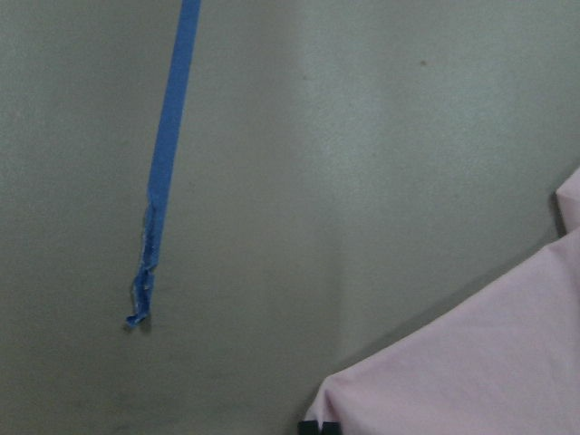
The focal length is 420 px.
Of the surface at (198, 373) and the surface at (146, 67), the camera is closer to the surface at (198, 373).
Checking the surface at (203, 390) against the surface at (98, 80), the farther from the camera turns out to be the surface at (98, 80).
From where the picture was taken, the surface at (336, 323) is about 17.9 centimetres away.
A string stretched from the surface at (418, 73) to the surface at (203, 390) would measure 18.0 centimetres.
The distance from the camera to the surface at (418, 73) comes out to 21.4 centimetres.
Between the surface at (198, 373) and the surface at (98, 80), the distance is 14.6 centimetres.
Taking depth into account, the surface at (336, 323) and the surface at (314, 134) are 8.9 centimetres apart.
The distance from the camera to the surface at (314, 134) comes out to 20.2 centimetres.
